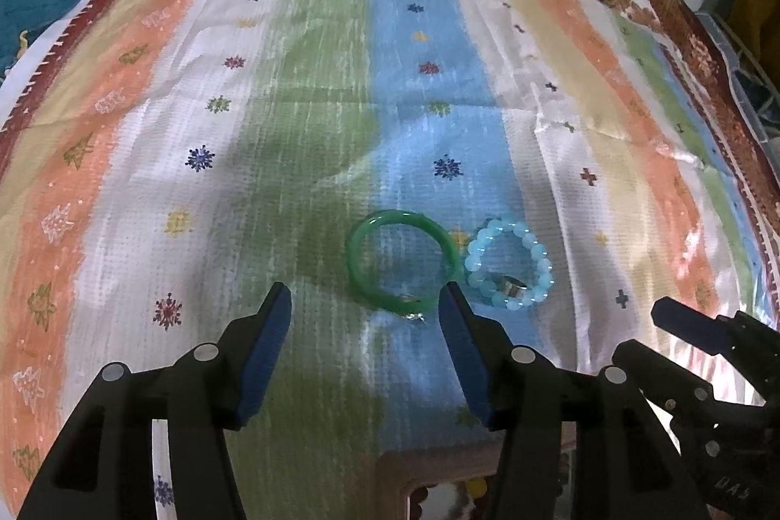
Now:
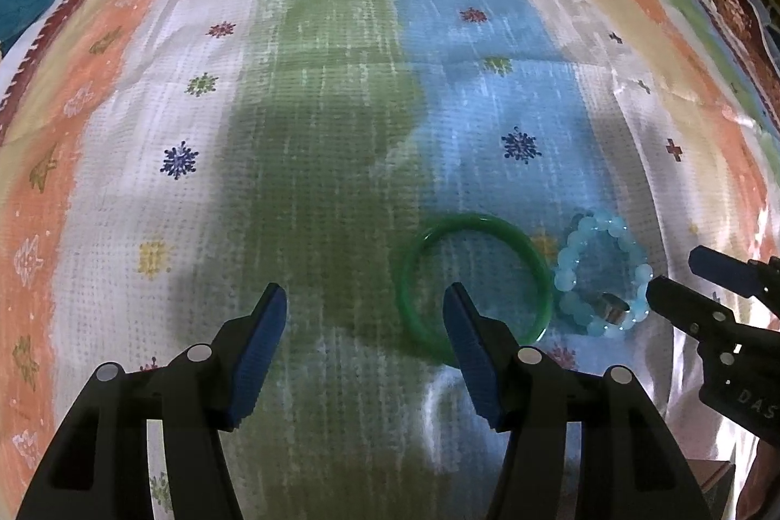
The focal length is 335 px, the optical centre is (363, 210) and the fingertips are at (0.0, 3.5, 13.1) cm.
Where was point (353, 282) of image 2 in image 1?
[318, 249]
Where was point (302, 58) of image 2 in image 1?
[295, 94]
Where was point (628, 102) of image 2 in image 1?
[547, 139]
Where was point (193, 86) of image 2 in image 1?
[211, 105]
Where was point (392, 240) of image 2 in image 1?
[347, 225]
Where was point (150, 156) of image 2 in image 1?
[178, 153]
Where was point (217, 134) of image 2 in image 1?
[229, 143]
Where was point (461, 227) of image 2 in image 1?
[397, 221]
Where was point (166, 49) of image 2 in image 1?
[189, 71]
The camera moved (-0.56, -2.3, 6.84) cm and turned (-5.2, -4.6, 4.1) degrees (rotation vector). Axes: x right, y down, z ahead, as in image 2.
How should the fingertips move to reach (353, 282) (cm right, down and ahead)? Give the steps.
Match in image 1: (318, 249)
Lens distortion: small
Without the rotation = (318, 249) rotated by (5.2, 4.6, -4.1) degrees = (347, 220)
Shift in y = 220 - 282 = -62 px
Pixels from centre = 220 - 210 = 10 px
Depth = (focal length * move down - pixels from centre * move ahead) / shift = (335 * (-2.3) - 10 * 6.84) / (-62) = (-770.5 - 68.4) / (-62) = -838.9 / (-62) = 13.5 cm
Right of the camera = (x - centre x) * depth / focal length = (353 - 363) * 13.5 / 335 = -0.4 cm
Down from the camera = (y - centre y) * depth / focal length = (282 - 210) * 13.5 / 335 = 2.9 cm
From the fingertips = (right, down, depth) - fingertips = (-0.4, 2.9, 13.5) - (0.0, 3.5, 13.1) = (-0.4, -0.6, 0.4) cm
Between the fingers? maybe
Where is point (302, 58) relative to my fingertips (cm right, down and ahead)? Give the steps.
Match in image 1: (295, 94)
Lens distortion: small
Without the rotation = (295, 94) rotated by (5.2, 4.6, -4.1) degrees = (311, 65)
Shift in x = 311 - 302 = 9 px, too small to triangulate
Depth ~ 18.2 cm
Right of the camera ~ -3.6 cm
Down from the camera ~ -9.0 cm
From the fingertips = (right, down, depth) - fingertips = (-3.6, -9.0, 18.2) - (0.0, 3.5, 13.1) = (-3.6, -12.5, 5.1) cm
Between the fingers? no
